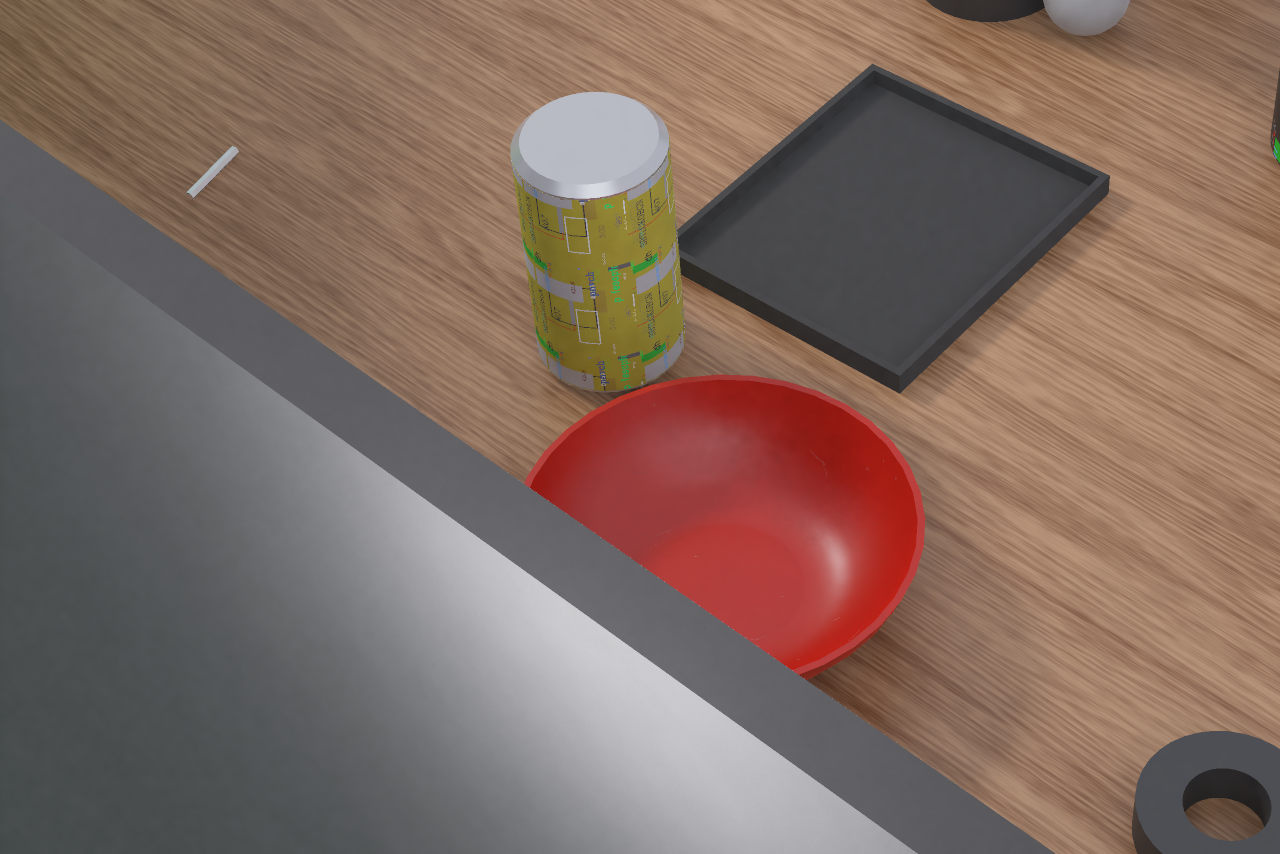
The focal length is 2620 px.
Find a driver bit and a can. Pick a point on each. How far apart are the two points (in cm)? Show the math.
Driver bit: at (212, 173), depth ≈ 126.2 cm
Can: at (600, 240), depth ≈ 107.7 cm
Offset across the image ≈ 19.5 cm
Depth offset = 126.2 - 107.7 = 18.5 cm
Total distance = √(offset across the image² + depth offset²) = √(19.5² + 18.5²) = 26.9 cm
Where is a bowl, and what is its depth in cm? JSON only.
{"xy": [749, 507], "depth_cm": 109.2}
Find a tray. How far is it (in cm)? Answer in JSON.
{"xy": [886, 225], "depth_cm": 120.5}
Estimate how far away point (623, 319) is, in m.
1.113
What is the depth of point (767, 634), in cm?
104.7
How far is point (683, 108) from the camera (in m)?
1.276
